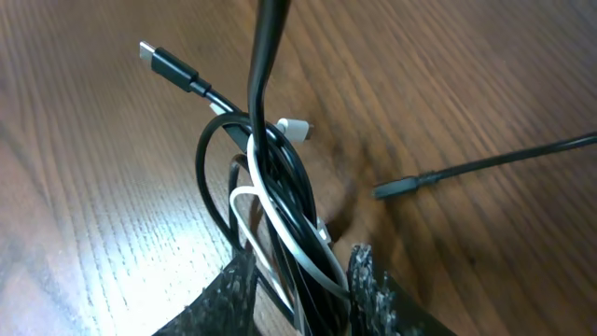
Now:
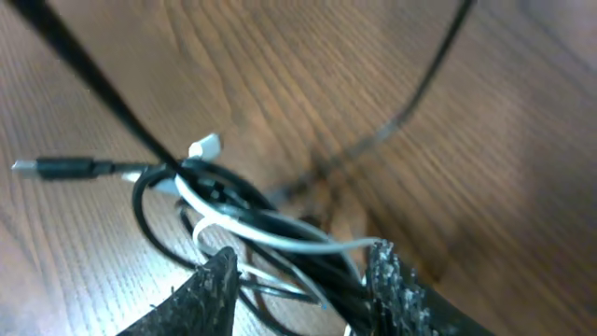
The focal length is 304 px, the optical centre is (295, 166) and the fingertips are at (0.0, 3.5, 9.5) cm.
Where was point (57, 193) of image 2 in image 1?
[72, 127]
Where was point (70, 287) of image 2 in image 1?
[81, 224]
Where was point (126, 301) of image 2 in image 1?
[139, 245]
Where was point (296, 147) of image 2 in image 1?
[335, 105]
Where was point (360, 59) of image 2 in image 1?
[414, 17]
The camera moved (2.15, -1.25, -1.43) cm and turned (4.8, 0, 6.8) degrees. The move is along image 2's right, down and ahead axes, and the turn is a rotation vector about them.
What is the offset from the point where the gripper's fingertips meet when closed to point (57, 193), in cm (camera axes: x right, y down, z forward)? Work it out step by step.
Match in image 1: (72, 127)
Lens distortion: small
Without the rotation = (72, 127) rotated by (-4.8, 0, -6.8) degrees = (71, 179)
Disparity in x = 71 - 57 = 14 px
Pixels from centre = 71 - 295 = -224 px
Depth = (focal length * move right - pixels from centre * move ahead) / disparity = (304 * 2.15 - (-224) * (-1.43)) / 14 = (653.6 - 320.32) / 14 = 333.28 / 14 = 23.8 cm
Right of the camera ~ -18.9 cm
Down from the camera ~ 2.2 cm
Offset = (right, down, depth) - fingertips = (-18.9, 2.2, 23.8) - (0.0, 3.5, 9.5) = (-18.9, -1.3, 14.3) cm
Between the fingers? no
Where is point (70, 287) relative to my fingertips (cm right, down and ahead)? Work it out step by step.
Match in image 1: (81, 224)
Lens distortion: small
Without the rotation = (81, 224) rotated by (-4.8, 0, -6.8) degrees = (86, 277)
Disparity in x = 86 - 70 = 16 px
Pixels from centre = 86 - 295 = -209 px
Depth = (focal length * move right - pixels from centre * move ahead) / disparity = (304 * 2.15 - (-209) * (-1.43)) / 16 = (653.6 - 298.87) / 16 = 354.73 / 16 = 22.2 cm
Right of the camera ~ -16.7 cm
Down from the camera ~ 8.9 cm
Offset = (right, down, depth) - fingertips = (-16.7, 8.9, 22.2) - (0.0, 3.5, 9.5) = (-16.7, 5.4, 12.7) cm
Between the fingers? no
